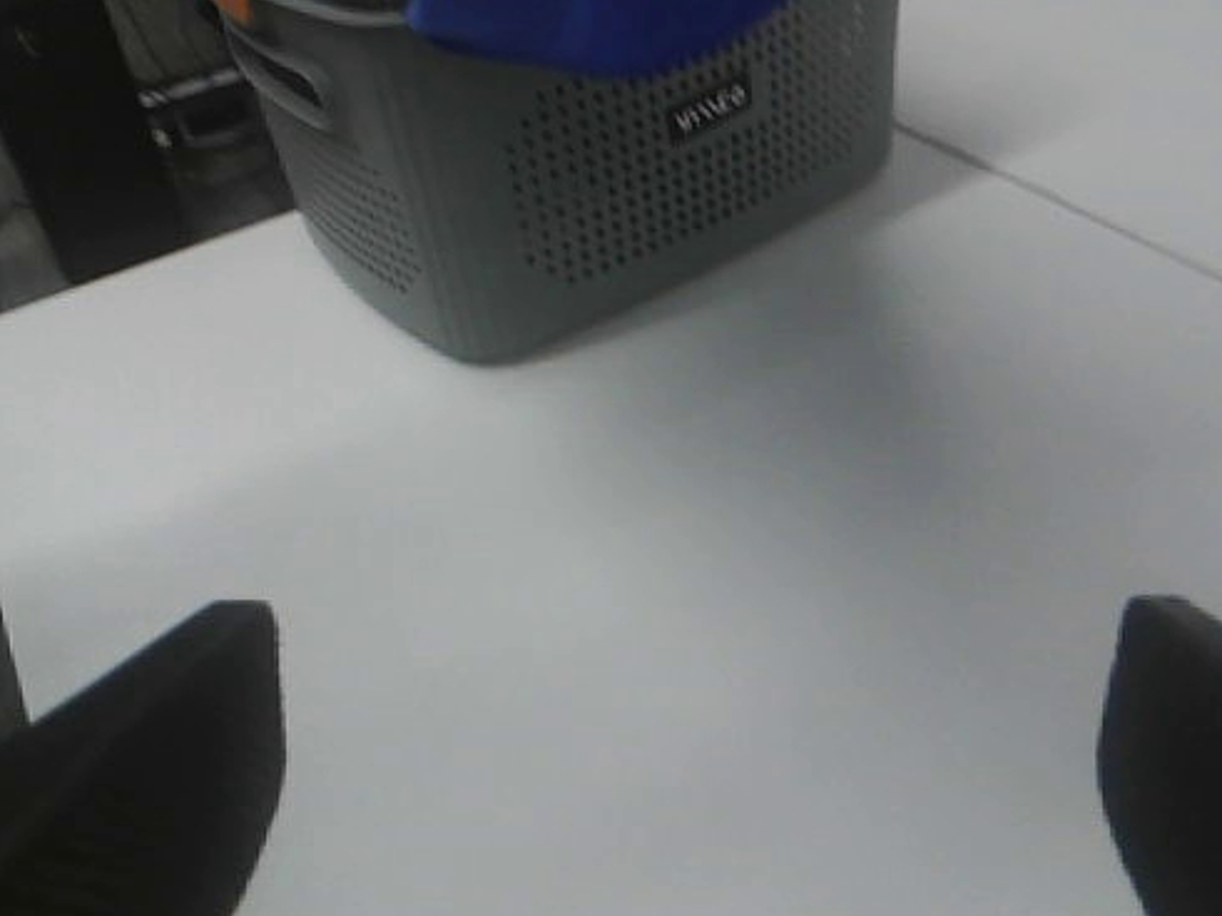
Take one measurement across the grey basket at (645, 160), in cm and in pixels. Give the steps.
Physical size ≈ 34.7 cm
Edges: (268, 126), (894, 63)
Size in pixels = √((894 − 268)² + (126 − 63)²) = 629 px
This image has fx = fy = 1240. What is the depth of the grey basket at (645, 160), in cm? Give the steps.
Distance = focal length × physical size / size in pixels = 1240 × 34.7 / 629 = 68.4 cm
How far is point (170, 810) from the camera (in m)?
0.10
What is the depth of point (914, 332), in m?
0.64
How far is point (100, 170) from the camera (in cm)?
210.6
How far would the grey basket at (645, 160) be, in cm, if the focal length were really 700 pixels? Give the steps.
Distance = focal length × physical size / size in pixels = 700 × 34.7 / 629 = 38.6 cm
